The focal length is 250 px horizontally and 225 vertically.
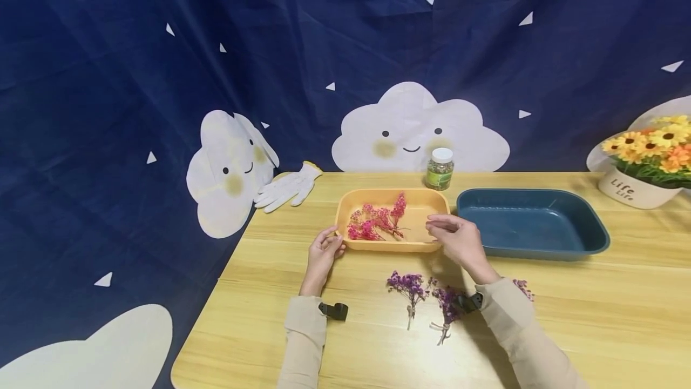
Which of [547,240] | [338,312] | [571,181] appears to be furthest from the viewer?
[571,181]

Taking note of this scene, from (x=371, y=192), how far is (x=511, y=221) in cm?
32.3

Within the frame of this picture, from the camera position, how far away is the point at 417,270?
1.669ft

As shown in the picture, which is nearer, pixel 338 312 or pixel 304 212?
pixel 338 312

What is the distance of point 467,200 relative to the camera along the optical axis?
0.605 m

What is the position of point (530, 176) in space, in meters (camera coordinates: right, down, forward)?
(0.462, -0.050, 0.643)

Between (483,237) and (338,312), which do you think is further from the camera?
(483,237)

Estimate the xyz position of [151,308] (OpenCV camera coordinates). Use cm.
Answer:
(-33.3, 21.5, 42.9)

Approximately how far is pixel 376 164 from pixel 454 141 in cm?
22.0

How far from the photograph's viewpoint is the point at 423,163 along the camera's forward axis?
0.702 m

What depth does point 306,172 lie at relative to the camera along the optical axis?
0.782m

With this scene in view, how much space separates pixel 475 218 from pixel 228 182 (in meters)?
0.606

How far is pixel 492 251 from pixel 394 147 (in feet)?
1.202

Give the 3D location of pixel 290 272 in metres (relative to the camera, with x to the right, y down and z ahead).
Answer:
(-0.129, 0.195, 0.569)

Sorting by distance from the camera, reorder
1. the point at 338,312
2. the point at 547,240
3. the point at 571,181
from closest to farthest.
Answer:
the point at 338,312 → the point at 547,240 → the point at 571,181

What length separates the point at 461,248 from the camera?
1.308 feet

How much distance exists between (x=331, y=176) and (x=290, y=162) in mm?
134

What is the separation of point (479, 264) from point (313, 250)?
29.4 centimetres

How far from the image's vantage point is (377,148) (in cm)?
70.4

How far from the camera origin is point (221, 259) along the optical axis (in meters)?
0.596

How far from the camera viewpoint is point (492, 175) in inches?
26.36

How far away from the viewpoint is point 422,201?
618 millimetres

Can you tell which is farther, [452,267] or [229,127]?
[229,127]
